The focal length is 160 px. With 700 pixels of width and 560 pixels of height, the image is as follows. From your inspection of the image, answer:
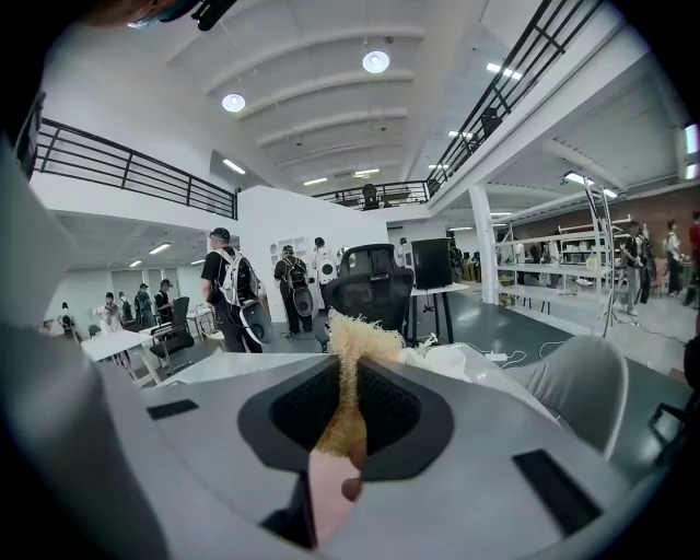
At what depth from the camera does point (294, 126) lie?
12.822 ft

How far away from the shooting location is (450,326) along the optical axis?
1.519 meters

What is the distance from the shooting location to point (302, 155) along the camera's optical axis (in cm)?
519.9

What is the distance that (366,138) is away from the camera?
15.522ft

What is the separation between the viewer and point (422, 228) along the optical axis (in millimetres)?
4989

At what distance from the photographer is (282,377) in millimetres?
67

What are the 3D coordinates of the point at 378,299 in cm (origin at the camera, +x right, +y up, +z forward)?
(15.1, -12.6, 83.0)

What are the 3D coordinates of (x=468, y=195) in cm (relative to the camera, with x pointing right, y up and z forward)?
(269.0, 179.4, 303.1)

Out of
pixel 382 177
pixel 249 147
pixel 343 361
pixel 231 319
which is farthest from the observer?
pixel 382 177

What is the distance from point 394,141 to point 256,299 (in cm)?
657.4

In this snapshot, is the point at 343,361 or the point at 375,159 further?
the point at 375,159

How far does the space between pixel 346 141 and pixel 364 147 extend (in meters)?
0.707

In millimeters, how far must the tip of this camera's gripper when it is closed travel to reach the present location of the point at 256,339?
1604

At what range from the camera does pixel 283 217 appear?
3.620 meters

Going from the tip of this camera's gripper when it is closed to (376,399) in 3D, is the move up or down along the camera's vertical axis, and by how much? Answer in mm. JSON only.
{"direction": "down", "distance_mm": 19}

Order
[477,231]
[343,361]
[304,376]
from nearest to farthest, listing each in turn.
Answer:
[304,376], [343,361], [477,231]

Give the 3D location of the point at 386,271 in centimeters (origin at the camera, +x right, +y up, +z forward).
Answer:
(18.0, 1.4, 78.9)

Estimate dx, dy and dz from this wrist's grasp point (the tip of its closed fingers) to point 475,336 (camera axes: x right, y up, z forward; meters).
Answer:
(1.610, -0.737, 1.623)

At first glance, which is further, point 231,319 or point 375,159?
point 375,159

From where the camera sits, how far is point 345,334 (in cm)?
10.6

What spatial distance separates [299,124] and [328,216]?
11.264 ft

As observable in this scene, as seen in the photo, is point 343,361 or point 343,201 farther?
point 343,201

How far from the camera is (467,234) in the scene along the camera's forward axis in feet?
15.540

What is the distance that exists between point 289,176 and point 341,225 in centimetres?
415.2

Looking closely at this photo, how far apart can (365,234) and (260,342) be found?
2.992 m

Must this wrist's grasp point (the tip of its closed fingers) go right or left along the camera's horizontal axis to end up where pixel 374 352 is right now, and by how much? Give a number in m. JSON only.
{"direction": "right", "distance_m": 0.023}

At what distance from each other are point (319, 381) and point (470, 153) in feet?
14.191
